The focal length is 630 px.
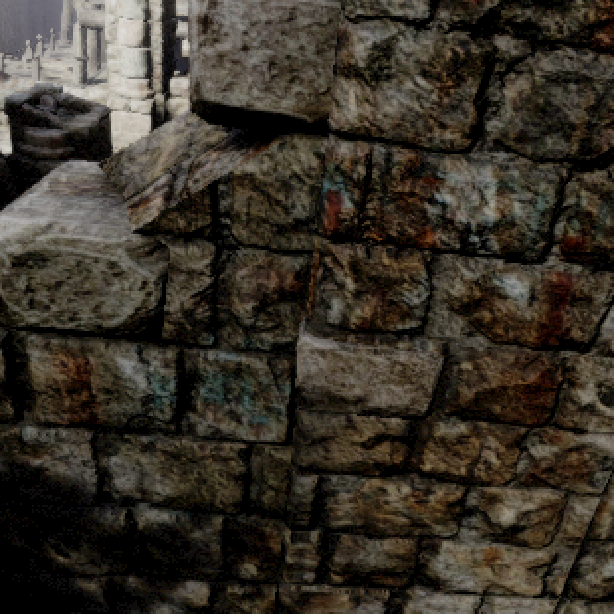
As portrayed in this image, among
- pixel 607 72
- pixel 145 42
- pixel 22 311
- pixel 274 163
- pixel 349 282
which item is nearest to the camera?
pixel 607 72

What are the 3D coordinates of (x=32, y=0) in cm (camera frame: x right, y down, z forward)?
(-1524, -1724, 3651)

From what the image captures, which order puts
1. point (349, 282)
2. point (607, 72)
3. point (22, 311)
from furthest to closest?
point (22, 311), point (349, 282), point (607, 72)

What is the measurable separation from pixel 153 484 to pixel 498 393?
167 cm

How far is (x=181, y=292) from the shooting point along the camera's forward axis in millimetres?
2524

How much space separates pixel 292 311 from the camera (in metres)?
2.55

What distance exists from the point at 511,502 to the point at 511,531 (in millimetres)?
176

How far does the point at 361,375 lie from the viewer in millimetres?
2247

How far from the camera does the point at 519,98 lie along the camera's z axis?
5.77 feet

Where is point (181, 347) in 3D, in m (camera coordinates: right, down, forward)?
(-0.50, 0.16, 2.66)

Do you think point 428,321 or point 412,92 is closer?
point 412,92

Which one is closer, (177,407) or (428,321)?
(428,321)

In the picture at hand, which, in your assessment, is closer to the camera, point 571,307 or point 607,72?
point 607,72

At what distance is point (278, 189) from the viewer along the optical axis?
90.4 inches

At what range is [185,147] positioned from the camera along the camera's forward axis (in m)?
2.69

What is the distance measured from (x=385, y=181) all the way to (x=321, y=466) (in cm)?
118

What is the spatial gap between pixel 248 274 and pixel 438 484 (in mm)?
1125

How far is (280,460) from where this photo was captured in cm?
295

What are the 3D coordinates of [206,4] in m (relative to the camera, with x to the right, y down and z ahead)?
(-0.30, -0.94, 1.96)

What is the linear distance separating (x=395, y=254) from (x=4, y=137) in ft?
53.1

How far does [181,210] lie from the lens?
235 cm

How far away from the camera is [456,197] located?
1919mm

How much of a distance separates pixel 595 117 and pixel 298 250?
1.14 m
